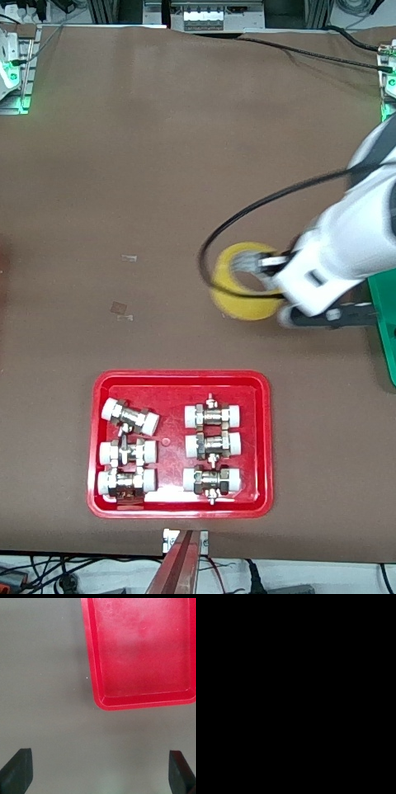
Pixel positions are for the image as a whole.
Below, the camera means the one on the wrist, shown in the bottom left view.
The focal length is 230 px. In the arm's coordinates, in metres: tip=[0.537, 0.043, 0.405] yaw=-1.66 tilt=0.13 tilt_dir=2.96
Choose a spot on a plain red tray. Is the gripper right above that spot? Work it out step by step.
Plain red tray: at (144, 639)
Where the gripper would land: (113, 654)
Gap right in the image ≈ 0.072 m
Gap up in the image ≈ 0.035 m
Image right, in the arm's axes = (cos(yaw), sin(yaw)) = (cos(-1.66), sin(-1.66)) = (-0.089, -0.996)
Image up, in the arm's axes = (-sin(yaw), cos(yaw)) = (0.996, -0.089)
Move = gap right · image right + gap up · image up = 0.072 · (-0.089, -0.996) + 0.035 · (0.996, -0.089) = (0.028, -0.075) m
Target = tip + move = (0.537, 0.043) + (0.028, -0.075) = (0.565, -0.032) m
Distance to move = √(0.028² + (-0.075)²) = 0.080 m
Lined up (within 0.02 m)? 0.080 ≥ 0.02, so no
